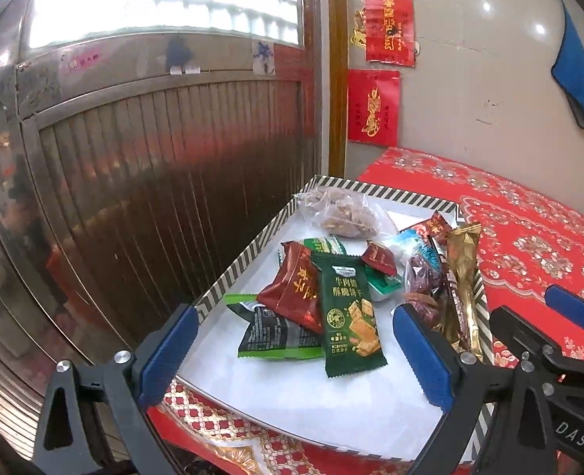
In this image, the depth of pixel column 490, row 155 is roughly 54.6 cm.
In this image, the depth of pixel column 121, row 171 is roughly 26.5 cm.
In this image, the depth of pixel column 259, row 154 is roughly 51.9 cm.
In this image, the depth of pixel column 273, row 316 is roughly 16.2 cm.
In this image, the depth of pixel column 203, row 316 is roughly 17.6 cm.
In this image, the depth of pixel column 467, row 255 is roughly 18.8 cm.
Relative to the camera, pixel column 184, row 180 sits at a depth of 36.9 cm.
